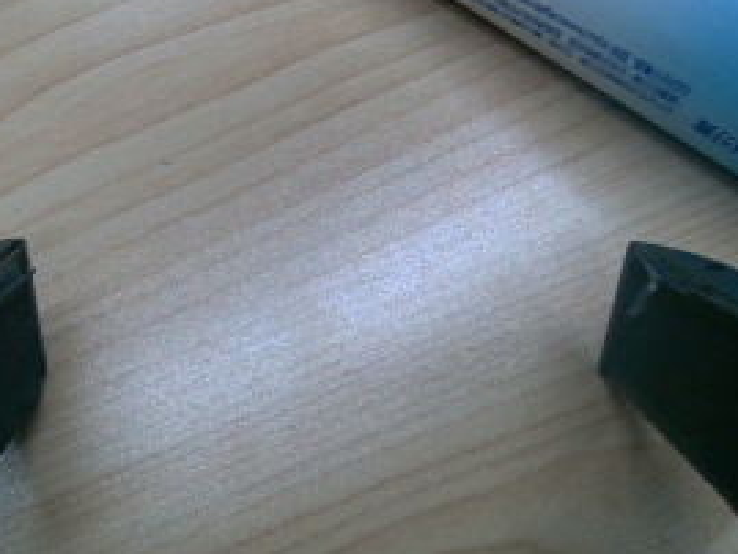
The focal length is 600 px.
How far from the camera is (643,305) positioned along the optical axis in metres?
0.08

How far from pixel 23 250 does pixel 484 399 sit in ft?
0.25

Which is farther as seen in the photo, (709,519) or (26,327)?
(709,519)

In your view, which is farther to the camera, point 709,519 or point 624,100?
point 624,100

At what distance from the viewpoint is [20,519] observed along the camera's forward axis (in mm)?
86

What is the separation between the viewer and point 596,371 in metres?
0.11

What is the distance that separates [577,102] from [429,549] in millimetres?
94

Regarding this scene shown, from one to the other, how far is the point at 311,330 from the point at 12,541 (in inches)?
2.28

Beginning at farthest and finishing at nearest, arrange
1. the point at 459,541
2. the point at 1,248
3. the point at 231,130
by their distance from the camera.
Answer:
the point at 231,130, the point at 459,541, the point at 1,248

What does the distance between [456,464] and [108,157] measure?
0.09 metres

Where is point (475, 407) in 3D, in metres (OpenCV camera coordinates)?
(0.018, 0.022, 0.104)

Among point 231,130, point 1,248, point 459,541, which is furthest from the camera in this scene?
point 231,130

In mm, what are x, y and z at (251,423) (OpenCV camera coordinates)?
(-20, 24, 97)

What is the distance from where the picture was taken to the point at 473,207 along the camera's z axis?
0.389 ft

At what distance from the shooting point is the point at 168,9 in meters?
0.13

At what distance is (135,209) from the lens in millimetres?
107

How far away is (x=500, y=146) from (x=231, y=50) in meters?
0.06

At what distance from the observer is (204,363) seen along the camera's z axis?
99mm

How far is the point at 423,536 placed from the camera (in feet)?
0.31

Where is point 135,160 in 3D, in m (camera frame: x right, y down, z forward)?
(-0.045, -0.023, 0.111)

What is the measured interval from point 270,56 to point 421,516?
9.4cm

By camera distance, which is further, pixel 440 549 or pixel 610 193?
pixel 610 193

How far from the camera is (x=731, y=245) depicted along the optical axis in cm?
12.4
